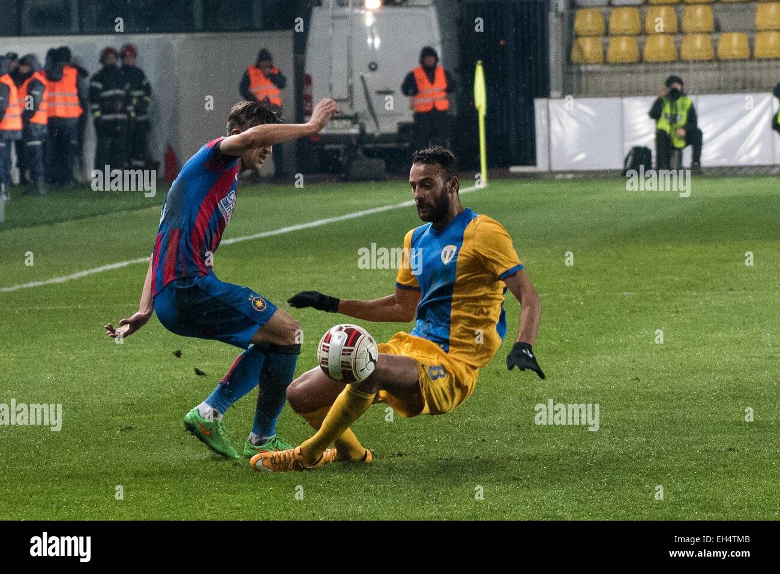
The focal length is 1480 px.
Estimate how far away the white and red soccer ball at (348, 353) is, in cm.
567.2
